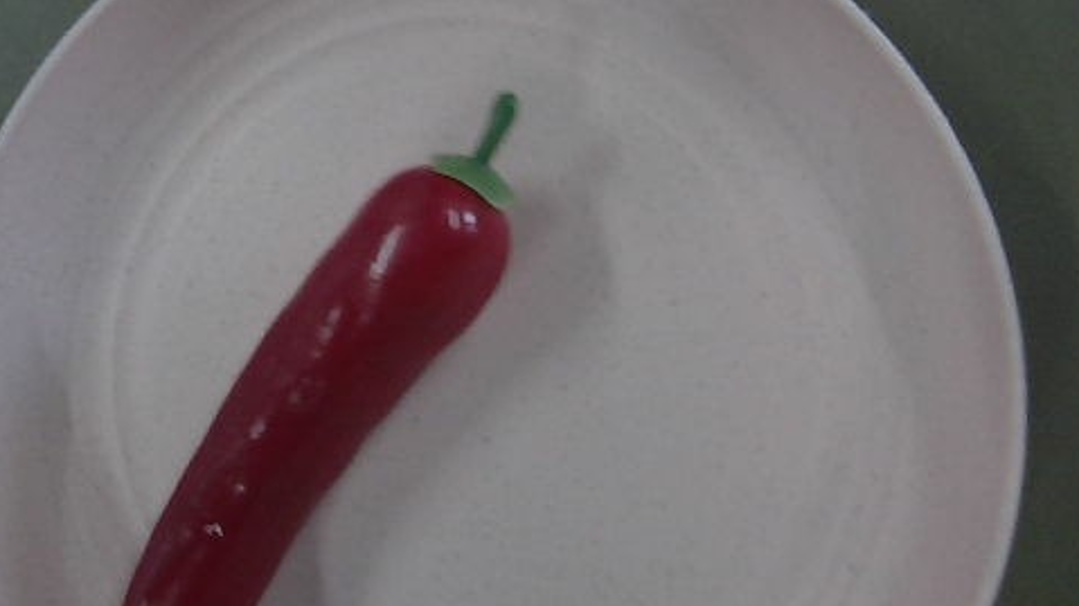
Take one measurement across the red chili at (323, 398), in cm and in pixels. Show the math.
Physical size ≈ 3.1 cm
Endpoints: (256, 351), (369, 431)
Apparent size = √((369 − 256)² + (431 − 351)²) = 138 px
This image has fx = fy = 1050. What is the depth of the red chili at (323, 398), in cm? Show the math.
Distance from the camera = focal length × physical size / apparent size = 1050 × 3.1 / 138 = 23.6 cm
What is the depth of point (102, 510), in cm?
24.7
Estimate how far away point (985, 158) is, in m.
0.220
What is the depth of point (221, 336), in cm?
24.9
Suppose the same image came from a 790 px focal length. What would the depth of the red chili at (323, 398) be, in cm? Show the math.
Distance from the camera = focal length × physical size / apparent size = 790 × 3.1 / 138 = 17.7 cm
